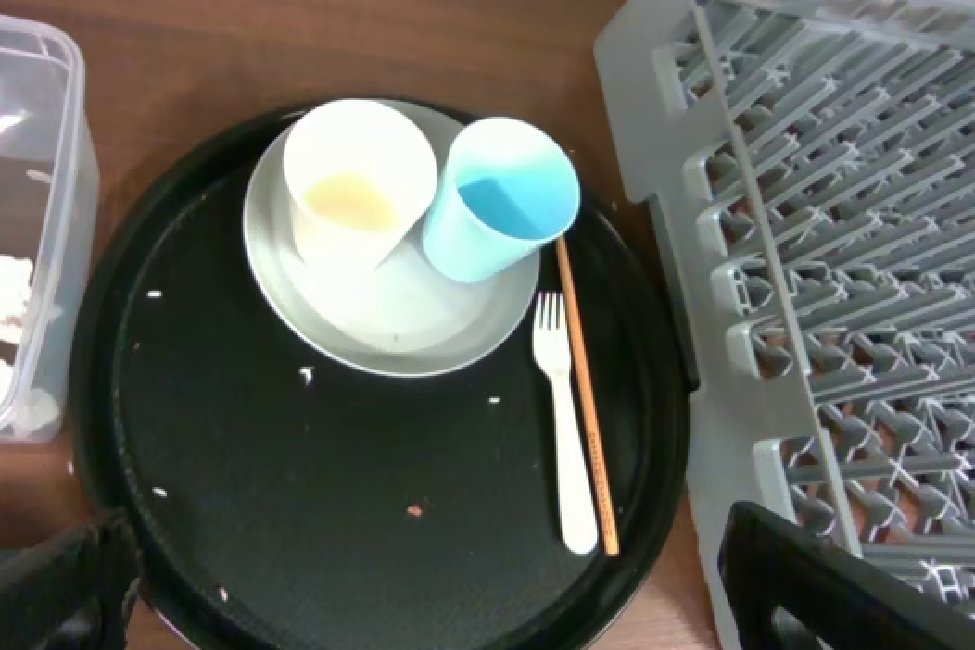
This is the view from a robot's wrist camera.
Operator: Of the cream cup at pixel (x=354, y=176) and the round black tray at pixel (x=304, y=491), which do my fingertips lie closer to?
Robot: Looks like the round black tray.
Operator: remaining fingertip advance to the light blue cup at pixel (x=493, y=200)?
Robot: 29.8cm forward.
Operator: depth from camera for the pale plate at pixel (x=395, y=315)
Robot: The depth is 37.2cm.
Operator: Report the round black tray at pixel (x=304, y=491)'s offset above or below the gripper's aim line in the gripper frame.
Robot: It's 15.3cm down in the gripper's frame.
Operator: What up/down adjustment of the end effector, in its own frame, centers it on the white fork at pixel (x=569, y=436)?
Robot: Shift 15.5cm down.
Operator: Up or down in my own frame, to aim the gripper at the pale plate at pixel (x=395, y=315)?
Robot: It's down.
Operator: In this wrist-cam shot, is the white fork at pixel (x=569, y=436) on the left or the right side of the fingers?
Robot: My answer: right.
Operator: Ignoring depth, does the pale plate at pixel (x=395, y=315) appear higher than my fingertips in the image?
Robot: Yes.
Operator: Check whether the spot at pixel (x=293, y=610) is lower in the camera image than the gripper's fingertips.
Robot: Yes.
